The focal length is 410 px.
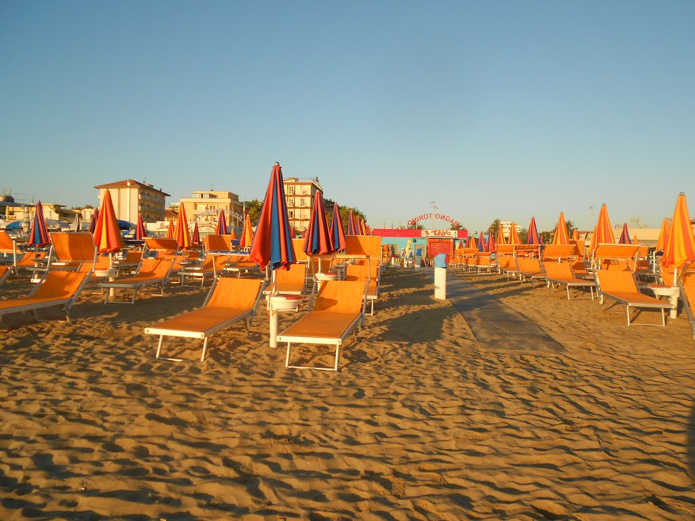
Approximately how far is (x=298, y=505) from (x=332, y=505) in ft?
0.56

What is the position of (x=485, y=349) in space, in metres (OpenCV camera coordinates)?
(1.72, 1.10, 5.16)

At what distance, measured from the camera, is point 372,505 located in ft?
6.97

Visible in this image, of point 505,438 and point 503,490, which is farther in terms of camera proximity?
point 505,438

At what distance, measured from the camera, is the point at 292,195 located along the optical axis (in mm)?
73125

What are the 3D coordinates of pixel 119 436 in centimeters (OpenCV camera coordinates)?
(-151, 116, 273)

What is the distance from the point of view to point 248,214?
16547 millimetres

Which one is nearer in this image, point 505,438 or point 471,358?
point 505,438

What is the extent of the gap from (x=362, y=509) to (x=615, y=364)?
379 centimetres

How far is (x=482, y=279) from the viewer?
1567 cm

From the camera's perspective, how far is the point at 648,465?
2.50 m

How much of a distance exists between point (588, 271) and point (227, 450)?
11722 millimetres

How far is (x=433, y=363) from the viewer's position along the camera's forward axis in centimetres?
453

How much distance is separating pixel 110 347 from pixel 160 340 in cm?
90

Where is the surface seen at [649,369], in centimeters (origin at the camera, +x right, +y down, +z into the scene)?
(320, 115, 439)

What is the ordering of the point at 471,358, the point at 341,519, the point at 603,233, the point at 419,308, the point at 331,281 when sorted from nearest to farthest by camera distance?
the point at 341,519 < the point at 471,358 < the point at 331,281 < the point at 419,308 < the point at 603,233

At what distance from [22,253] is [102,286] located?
779 cm

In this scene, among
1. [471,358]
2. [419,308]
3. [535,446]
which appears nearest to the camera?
[535,446]

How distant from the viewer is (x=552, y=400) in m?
3.51

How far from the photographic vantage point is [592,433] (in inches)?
114

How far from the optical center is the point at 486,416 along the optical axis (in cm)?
318

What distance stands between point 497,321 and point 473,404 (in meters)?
3.77

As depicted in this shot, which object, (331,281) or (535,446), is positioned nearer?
(535,446)
